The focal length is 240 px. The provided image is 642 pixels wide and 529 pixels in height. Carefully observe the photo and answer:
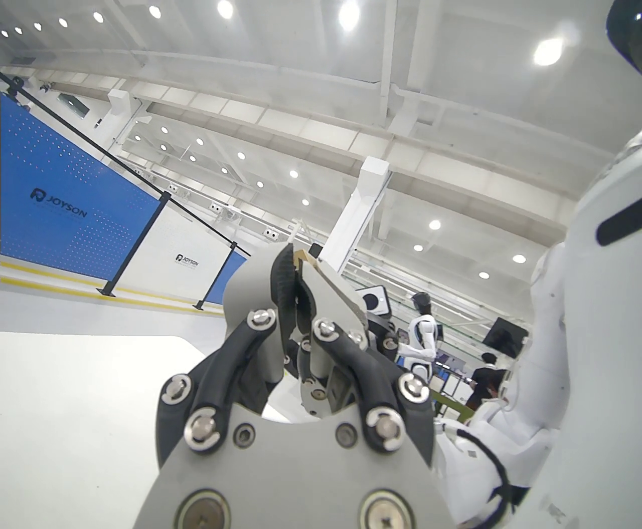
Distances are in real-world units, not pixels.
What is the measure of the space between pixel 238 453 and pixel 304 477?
0.062ft

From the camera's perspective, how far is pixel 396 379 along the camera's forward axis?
86 millimetres

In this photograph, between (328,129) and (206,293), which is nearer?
(206,293)

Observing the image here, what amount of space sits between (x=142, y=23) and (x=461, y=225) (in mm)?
8107

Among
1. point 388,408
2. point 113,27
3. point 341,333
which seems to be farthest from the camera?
point 113,27

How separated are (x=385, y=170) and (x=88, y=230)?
13.457 feet

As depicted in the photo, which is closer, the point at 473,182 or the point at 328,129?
the point at 473,182

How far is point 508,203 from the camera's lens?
12.144 ft

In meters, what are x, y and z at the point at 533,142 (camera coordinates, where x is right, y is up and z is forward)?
(3.595, 1.946, 3.459)

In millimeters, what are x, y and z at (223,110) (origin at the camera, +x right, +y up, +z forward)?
(-1877, 3667, 5483)

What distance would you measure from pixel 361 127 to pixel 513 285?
5.39 metres

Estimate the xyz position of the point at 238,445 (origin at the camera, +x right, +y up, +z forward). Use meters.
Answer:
(-0.018, -0.050, 0.065)

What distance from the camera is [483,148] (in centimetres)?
398.6

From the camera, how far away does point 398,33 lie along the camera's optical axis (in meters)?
3.03

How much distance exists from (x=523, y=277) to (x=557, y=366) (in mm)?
6906

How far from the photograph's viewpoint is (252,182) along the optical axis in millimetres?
7370

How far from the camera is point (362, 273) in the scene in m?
6.89

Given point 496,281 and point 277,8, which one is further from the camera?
point 496,281

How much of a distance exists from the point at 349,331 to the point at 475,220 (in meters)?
5.63

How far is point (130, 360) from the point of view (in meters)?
0.49

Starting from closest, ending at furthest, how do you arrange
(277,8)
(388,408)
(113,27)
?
(388,408) → (277,8) → (113,27)

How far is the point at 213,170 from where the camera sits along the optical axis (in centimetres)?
748.8

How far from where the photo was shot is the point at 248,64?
4838 millimetres
